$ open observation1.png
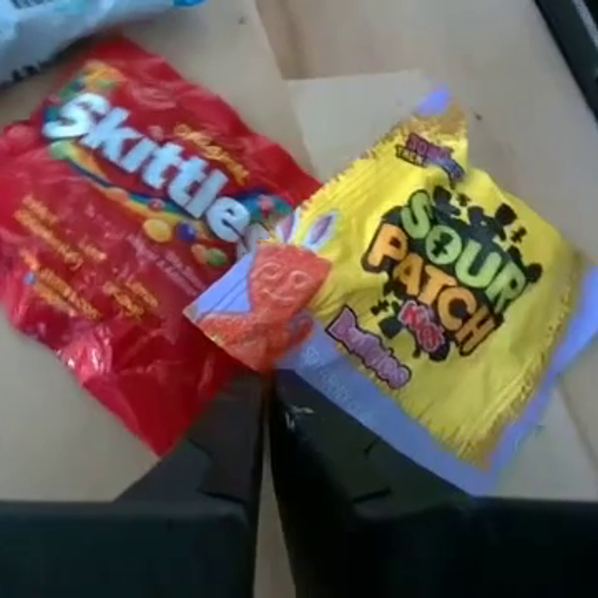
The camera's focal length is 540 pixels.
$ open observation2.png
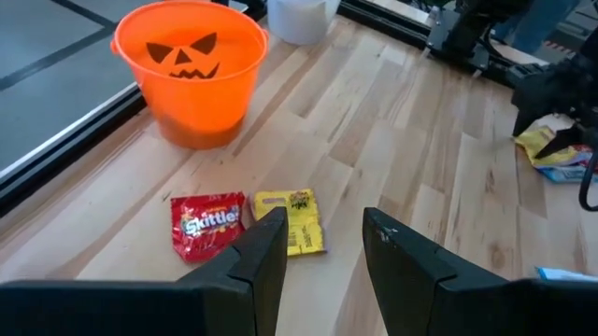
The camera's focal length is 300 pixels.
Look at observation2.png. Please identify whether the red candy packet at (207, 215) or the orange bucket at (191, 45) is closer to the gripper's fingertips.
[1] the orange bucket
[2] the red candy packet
[2]
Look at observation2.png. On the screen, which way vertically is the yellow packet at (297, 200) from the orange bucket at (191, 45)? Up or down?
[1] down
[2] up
[1]
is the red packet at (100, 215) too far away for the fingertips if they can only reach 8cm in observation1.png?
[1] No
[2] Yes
[1]
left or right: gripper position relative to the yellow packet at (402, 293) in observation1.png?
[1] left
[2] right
[1]
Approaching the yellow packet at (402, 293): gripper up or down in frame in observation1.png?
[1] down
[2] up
[2]
